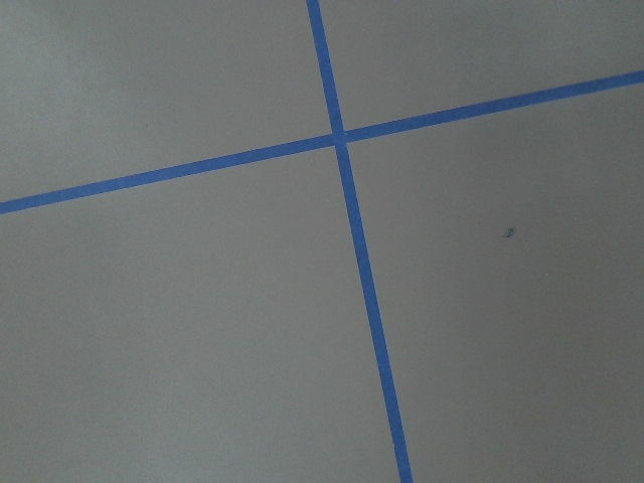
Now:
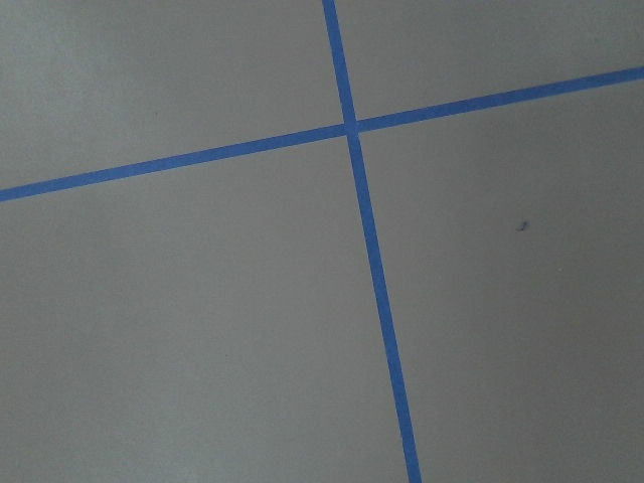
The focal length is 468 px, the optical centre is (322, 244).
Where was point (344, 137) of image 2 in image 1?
[332, 147]
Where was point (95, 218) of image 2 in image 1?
[87, 231]
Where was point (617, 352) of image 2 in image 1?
[605, 356]
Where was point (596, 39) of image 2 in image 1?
[578, 48]
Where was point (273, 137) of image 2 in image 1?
[262, 148]
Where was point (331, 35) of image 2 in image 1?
[318, 47]
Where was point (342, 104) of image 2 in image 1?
[330, 114]
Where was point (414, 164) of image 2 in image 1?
[401, 173]
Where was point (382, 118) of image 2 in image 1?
[370, 128]
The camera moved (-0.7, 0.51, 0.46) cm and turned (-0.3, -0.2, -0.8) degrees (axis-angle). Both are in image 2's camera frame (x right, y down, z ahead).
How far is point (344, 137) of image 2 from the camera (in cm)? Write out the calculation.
In image 1: (332, 147)
Lens distortion: small
With the camera's turn undone = (332, 147) rotated by (0.3, 0.2, 0.8) degrees = (335, 145)
Shift in x = 335 - 344 = -9 px, too small to triangulate
Depth by eye ≈ 38.4 cm
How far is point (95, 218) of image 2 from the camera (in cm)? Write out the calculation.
In image 1: (87, 231)
Lens distortion: small
With the camera's turn undone = (87, 231) rotated by (0.3, 0.2, 0.8) degrees = (89, 225)
Shift in y = 225 - 218 = 7 px, too small to triangulate
Depth by eye ≈ 39.6 cm
